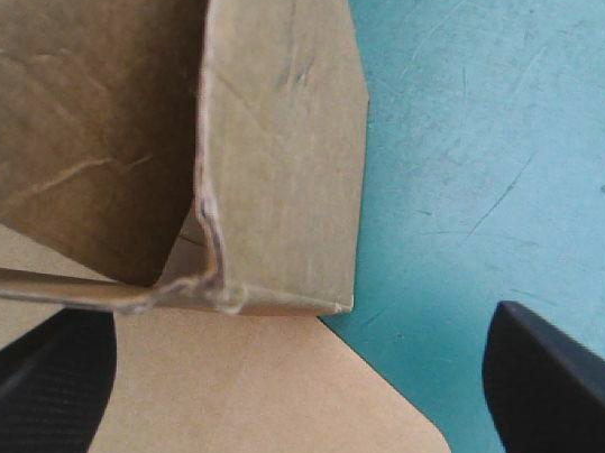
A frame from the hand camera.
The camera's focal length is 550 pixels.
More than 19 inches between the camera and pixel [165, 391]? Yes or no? no
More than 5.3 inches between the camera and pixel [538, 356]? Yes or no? no
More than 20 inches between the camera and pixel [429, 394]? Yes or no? no
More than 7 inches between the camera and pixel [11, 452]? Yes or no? no
